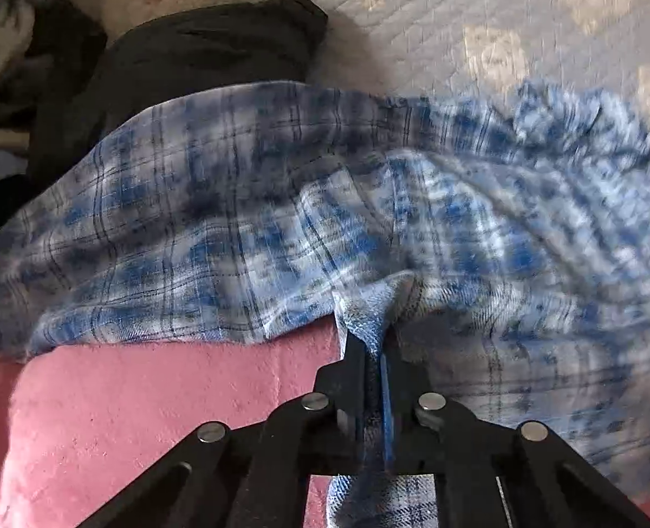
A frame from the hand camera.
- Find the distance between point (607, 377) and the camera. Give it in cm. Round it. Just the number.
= 14
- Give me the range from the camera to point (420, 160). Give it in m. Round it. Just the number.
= 0.28
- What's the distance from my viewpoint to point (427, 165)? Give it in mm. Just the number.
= 270
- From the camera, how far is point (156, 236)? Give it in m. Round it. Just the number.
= 0.22
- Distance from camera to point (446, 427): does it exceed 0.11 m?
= No
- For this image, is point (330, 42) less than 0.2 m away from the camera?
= No
